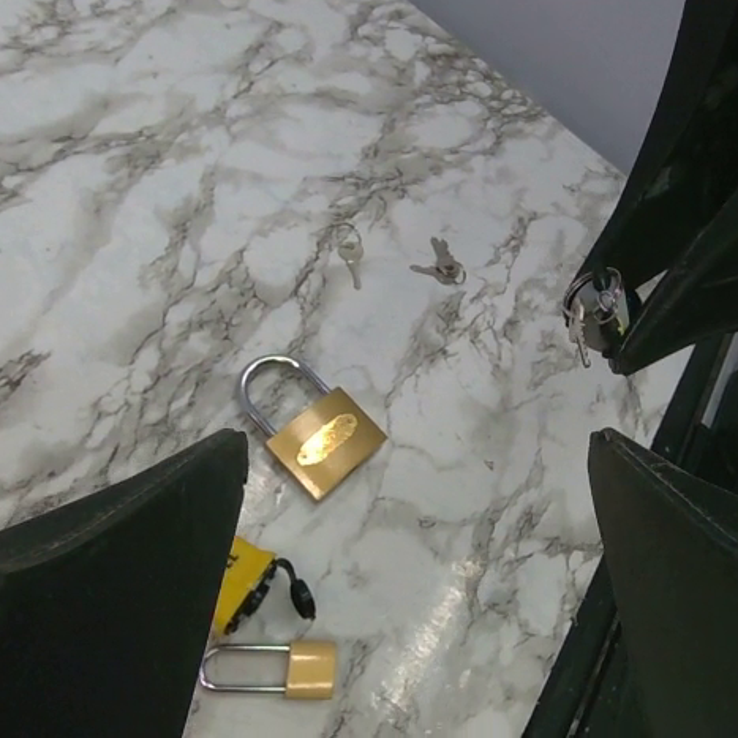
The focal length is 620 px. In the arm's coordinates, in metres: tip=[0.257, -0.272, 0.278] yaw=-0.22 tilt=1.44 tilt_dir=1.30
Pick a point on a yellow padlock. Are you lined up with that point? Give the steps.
Yellow padlock: pixel (252, 568)
Spot straight below the gripper: (263, 621)
Gap right in the picture ≈ -0.014 m
Gap up in the picture ≈ 0.022 m
Picture right, in the arm's axes = (cos(yaw), sin(yaw)) = (cos(-0.22), sin(-0.22)) = (0.976, -0.218)
Picture up, in the arm's axes = (-sin(yaw), cos(yaw)) = (0.218, 0.976)
Move = gap right × picture right + gap up × picture up = -0.014 × (0.976, -0.218) + 0.022 × (0.218, 0.976) = (-0.009, 0.025) m
Target = tip + move = (0.257, -0.272) + (-0.009, 0.025) = (0.248, -0.247) m
Length of the move = √((-0.009)² + 0.025²) = 0.027 m
Lined up (within 0.02 m)? 0.027 ≥ 0.02, so no
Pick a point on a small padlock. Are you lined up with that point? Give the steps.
Small padlock: pixel (332, 436)
Spot straight below the gripper: (263, 621)
Gap right in the picture ≈ 0.026 m
Gap up in the picture ≈ 0.112 m
Picture right, in the arm's axes = (cos(yaw), sin(yaw)) = (cos(-0.22), sin(-0.22)) = (0.976, -0.218)
Picture up, in the arm's axes = (-sin(yaw), cos(yaw)) = (0.218, 0.976)
Move = gap right × picture right + gap up × picture up = 0.026 × (0.976, -0.218) + 0.112 × (0.218, 0.976) = (0.050, 0.104) m
Target = tip + move = (0.257, -0.272) + (0.050, 0.104) = (0.307, -0.168) m
Length of the move = √(0.050² + 0.104²) = 0.115 m
Lined up (within 0.02 m)? 0.115 ≥ 0.02, so no
